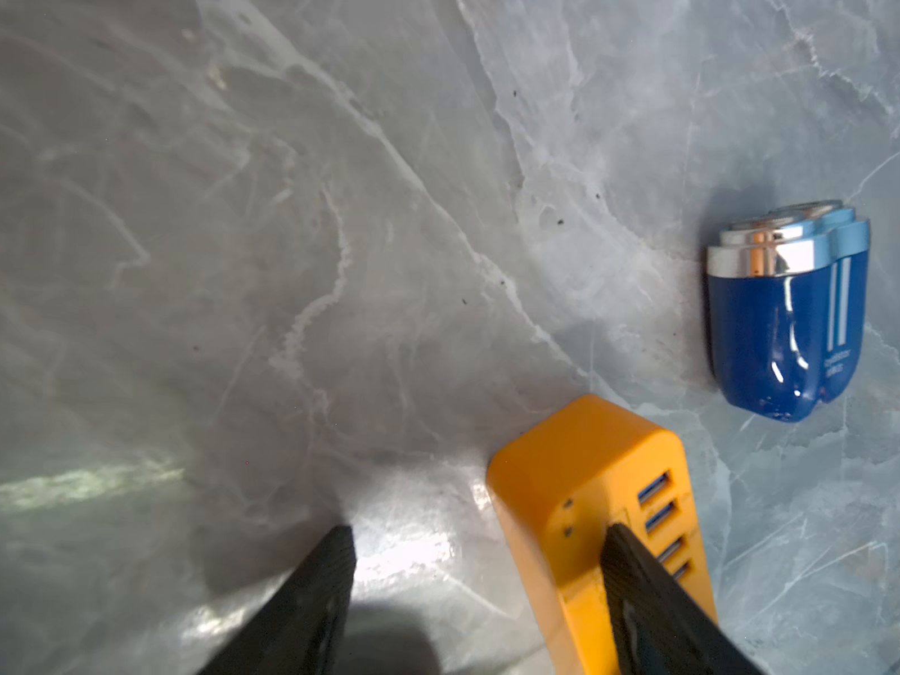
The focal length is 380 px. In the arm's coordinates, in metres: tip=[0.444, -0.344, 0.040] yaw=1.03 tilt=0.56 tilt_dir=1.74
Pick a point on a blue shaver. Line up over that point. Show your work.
Blue shaver: pixel (787, 261)
Spot straight below the gripper: (452, 504)
Error right in the image ≈ 0.099 m
Error up in the image ≈ 0.068 m
Image right, in the arm's axes = (cos(yaw), sin(yaw)) = (cos(1.03), sin(1.03)) = (0.515, 0.857)
Image up, in the arm's axes = (-sin(yaw), cos(yaw)) = (-0.857, 0.515)
Move = error right × image right + error up × image up = 0.099 × (0.515, 0.857) + 0.068 × (-0.857, 0.515) = (-0.007, 0.120) m
New position = tip + move = (0.444, -0.344) + (-0.007, 0.120) = (0.437, -0.224) m
Distance to move = √((-0.007)² + 0.120²) = 0.120 m
Lined up before the move (within 0.02 m)? 0.120 ≥ 0.02, so no
